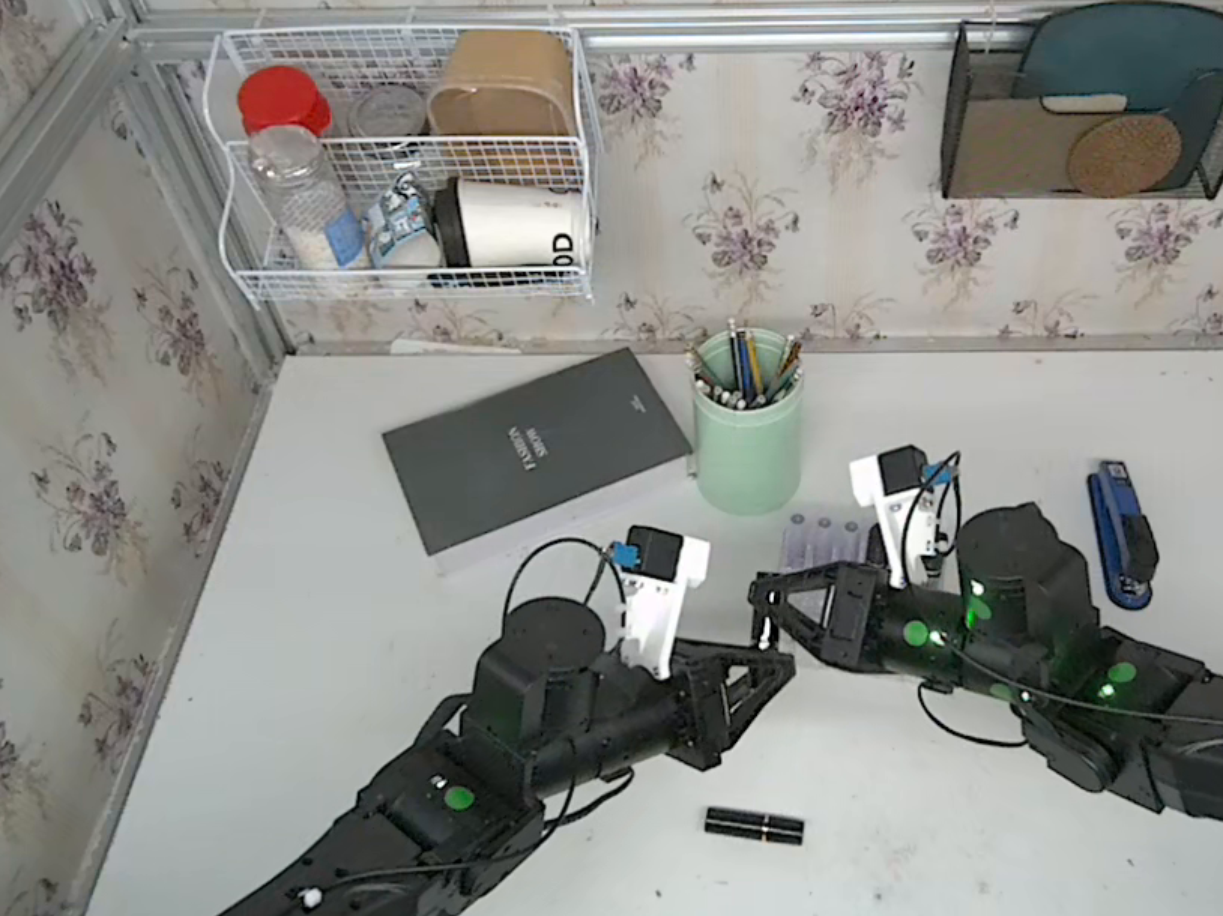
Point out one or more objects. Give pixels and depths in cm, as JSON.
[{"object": "red lidded jar", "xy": [269, 96], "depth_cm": 93.3}, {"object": "dark grey notebook", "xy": [469, 469], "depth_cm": 107.2}, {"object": "pens in cup", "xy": [733, 377], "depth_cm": 104.1}, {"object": "mint green pen cup", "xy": [747, 385], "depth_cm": 106.1}, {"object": "clear plastic bottle", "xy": [302, 188], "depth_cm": 87.8}, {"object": "white cylindrical speaker", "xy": [484, 221], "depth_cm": 94.6}]
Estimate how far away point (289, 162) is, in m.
0.862
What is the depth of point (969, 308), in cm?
124.3
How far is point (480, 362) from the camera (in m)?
1.243
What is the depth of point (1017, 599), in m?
0.595
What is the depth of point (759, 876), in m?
0.864
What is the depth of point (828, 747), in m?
0.924
